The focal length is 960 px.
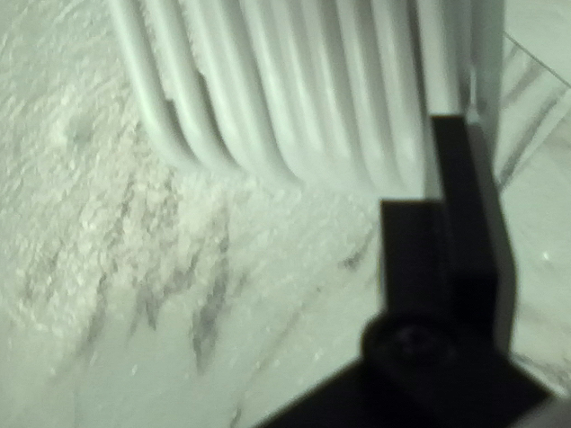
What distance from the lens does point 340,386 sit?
0.361 ft

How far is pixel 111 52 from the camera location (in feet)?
1.43

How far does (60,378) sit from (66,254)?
0.06 m

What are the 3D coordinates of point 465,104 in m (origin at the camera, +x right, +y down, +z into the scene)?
(0.031, -0.019, 0.168)

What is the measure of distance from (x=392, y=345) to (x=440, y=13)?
7.1 cm

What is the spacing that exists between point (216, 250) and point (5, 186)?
4.37 inches

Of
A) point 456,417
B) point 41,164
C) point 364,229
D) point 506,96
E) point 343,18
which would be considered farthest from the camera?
point 41,164

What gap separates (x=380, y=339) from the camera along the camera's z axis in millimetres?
109

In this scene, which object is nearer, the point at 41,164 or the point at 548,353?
the point at 548,353

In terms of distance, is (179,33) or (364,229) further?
(364,229)

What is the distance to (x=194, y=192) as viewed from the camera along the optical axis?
0.43 metres

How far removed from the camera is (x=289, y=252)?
0.42 meters

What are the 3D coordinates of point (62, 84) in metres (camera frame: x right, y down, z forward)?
(-0.099, -0.058, 0.449)

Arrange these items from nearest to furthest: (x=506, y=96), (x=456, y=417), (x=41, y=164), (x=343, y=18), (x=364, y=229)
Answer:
(x=456, y=417) → (x=343, y=18) → (x=506, y=96) → (x=364, y=229) → (x=41, y=164)

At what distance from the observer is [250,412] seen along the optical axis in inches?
17.22

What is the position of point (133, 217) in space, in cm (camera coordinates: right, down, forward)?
(-6.7, 0.1, 44.5)

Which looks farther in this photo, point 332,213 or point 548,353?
point 332,213

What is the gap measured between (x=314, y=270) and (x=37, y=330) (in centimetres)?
14.5

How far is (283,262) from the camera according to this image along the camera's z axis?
0.42 meters

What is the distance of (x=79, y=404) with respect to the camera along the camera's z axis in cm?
47.3

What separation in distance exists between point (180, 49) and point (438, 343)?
8.4 centimetres

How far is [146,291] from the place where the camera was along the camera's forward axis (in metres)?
0.45

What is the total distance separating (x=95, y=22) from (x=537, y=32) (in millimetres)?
193
